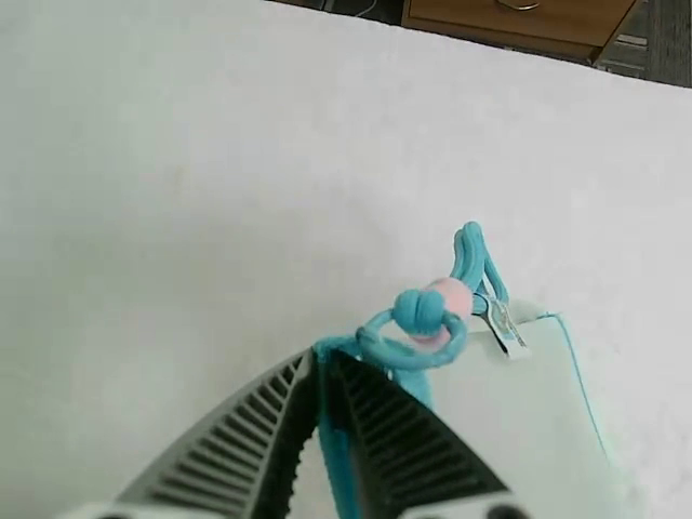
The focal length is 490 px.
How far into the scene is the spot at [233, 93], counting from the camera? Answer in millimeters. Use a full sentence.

In this image, the depth of the spot at [233, 93] is roughly 318 millimeters.

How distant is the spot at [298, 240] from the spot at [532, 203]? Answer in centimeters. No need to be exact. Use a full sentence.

Between the spot at [532, 203] and the spot at [298, 240], the distance is 14 centimeters.

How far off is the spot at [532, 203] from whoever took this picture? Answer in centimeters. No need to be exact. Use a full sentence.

Looking through the camera, the spot at [532, 203] is about 30 centimeters away.

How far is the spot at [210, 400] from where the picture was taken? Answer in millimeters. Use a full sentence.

The spot at [210, 400] is at a depth of 262 millimeters.

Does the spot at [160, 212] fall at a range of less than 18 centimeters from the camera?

No

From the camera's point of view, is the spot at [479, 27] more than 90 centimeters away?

Yes

